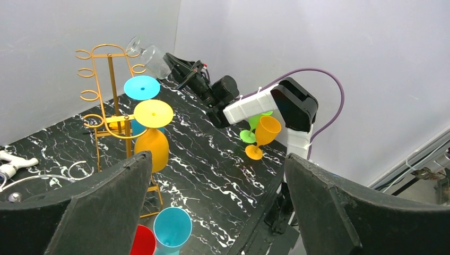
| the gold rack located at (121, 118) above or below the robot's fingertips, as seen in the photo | above |
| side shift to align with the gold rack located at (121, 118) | 19.2 centimeters left |
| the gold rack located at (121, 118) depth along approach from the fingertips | 22.0 centimeters |
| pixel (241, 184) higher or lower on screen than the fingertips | lower |
